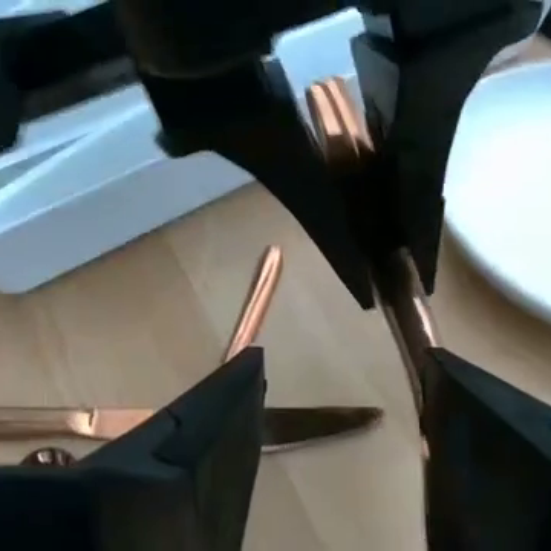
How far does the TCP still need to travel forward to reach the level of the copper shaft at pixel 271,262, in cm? 13.4 centimetres.
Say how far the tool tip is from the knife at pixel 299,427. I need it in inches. 3.7 inches.
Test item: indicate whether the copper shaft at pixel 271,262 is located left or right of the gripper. Left.
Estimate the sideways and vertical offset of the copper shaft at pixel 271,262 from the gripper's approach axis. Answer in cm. 2.5 centimetres left, 2.2 centimetres down.
